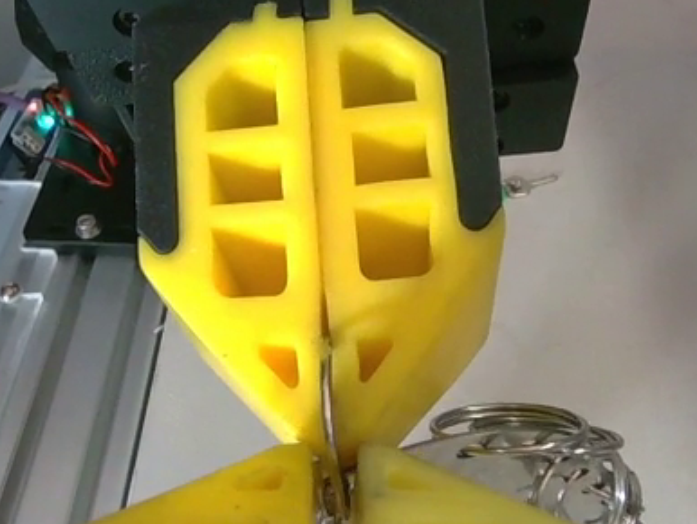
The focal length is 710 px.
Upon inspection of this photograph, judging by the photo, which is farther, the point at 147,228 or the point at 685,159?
the point at 685,159

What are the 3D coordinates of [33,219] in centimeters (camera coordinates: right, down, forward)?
(-16.9, -2.3, 37.3)

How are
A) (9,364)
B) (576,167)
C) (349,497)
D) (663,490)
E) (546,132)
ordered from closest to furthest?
1. (349,497)
2. (546,132)
3. (663,490)
4. (9,364)
5. (576,167)

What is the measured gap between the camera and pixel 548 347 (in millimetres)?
345

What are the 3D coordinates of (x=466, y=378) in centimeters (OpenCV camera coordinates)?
(5.4, 5.3, 33.3)

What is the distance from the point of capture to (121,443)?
0.303 meters

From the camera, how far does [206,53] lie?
0.334ft

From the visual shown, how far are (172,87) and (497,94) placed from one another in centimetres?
7.5

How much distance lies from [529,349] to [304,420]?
27.0 centimetres

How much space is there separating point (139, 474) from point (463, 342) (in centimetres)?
23.3

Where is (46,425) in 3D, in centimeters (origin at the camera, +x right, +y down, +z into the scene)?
(-13.1, 7.1, 30.7)

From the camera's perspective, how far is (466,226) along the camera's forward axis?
0.095 meters

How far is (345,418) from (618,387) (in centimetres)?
27.3

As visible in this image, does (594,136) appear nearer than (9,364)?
No

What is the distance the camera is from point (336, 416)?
0.093 meters

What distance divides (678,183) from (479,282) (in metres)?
0.380

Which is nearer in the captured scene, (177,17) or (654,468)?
(177,17)

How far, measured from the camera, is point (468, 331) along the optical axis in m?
0.100

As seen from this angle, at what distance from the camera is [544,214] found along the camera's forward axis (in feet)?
1.327

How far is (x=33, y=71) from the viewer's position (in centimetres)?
47.0

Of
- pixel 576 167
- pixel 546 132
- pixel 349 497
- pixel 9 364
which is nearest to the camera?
pixel 349 497

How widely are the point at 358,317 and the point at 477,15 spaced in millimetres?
47

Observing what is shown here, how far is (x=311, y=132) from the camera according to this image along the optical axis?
9.9cm
